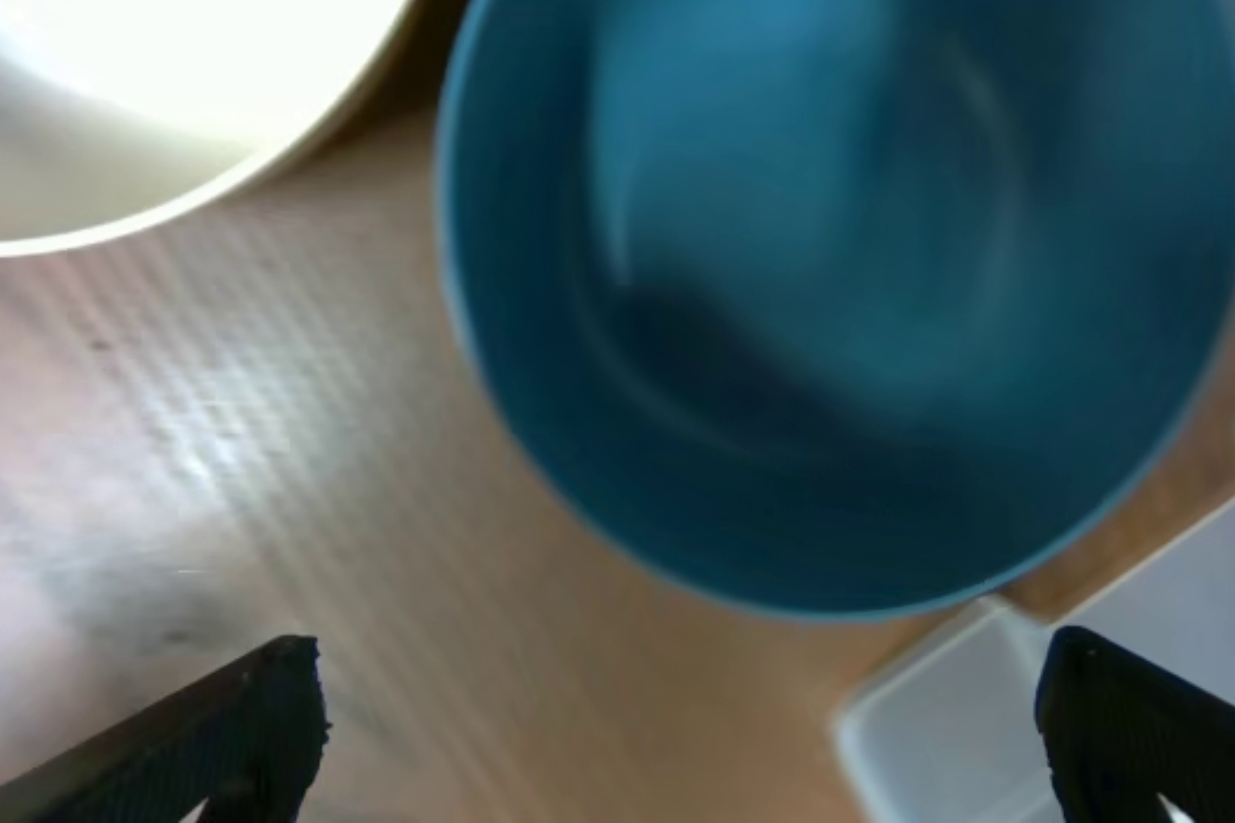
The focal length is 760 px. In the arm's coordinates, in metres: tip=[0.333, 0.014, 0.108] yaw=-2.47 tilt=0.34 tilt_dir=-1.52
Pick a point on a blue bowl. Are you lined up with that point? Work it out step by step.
Blue bowl: pixel (832, 474)
Where the gripper would land: (605, 527)
Offset right in the image ~ 0.073 m
Offset up in the image ~ -0.007 m, after correcting for the viewing angle (in raw pixels, the point is above the landing spot)
Image right, in the arm's axes = (cos(yaw), sin(yaw)) = (cos(-2.47), sin(-2.47)) = (-0.783, -0.622)
Image up, in the arm's axes = (-sin(yaw), cos(yaw)) = (0.622, -0.783)
Move = offset right * image right + offset up * image up = 0.073 * (-0.783, -0.622) + (-0.007) * (0.622, -0.783) = (-0.062, -0.040) m
New position = tip + move = (0.333, 0.014) + (-0.062, -0.040) = (0.271, -0.026) m
Length of the move = sqrt((-0.062)**2 + (-0.040)**2) = 0.074 m
Lined up (within 0.02 m)? 0.074 >= 0.02, so no
